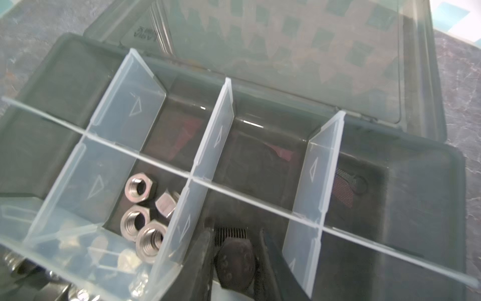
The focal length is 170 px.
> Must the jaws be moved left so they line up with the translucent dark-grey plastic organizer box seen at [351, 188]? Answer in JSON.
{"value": false}
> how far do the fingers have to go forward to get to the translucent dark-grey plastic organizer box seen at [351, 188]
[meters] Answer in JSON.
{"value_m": 0.047}
